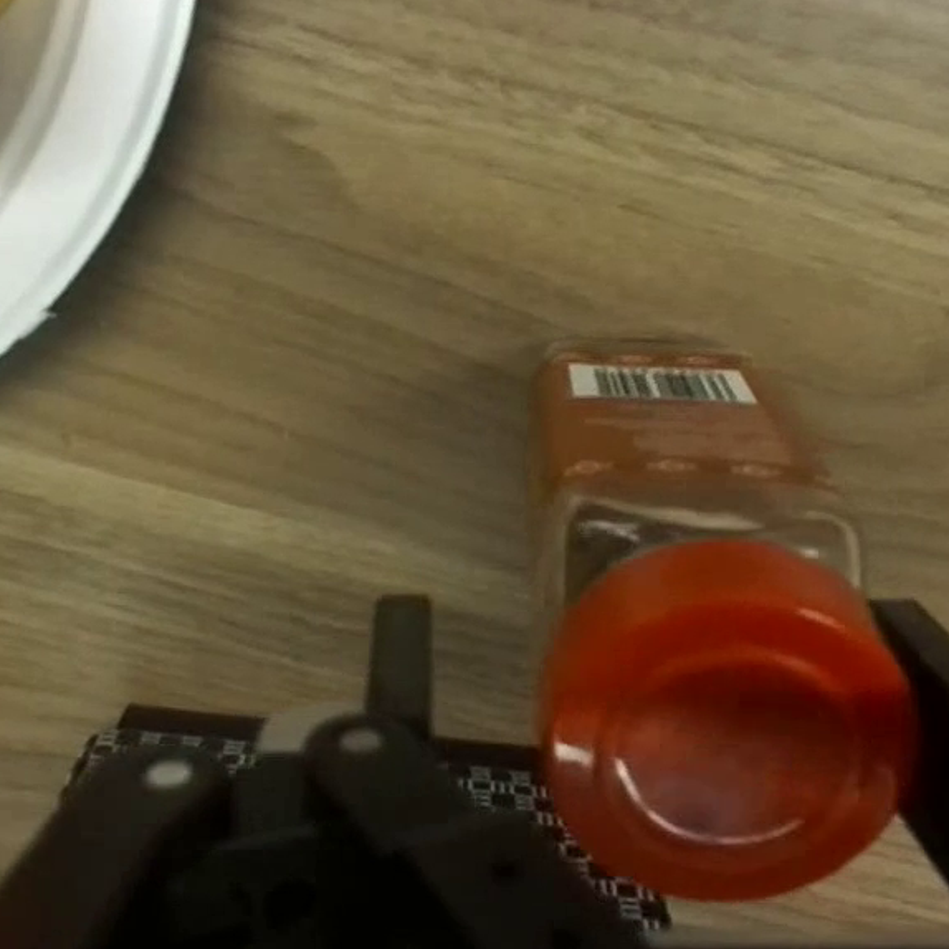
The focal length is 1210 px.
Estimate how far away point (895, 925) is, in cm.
28.8
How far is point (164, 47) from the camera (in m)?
0.195
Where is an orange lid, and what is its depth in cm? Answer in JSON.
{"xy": [726, 746], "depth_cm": 13.4}
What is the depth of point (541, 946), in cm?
8.7
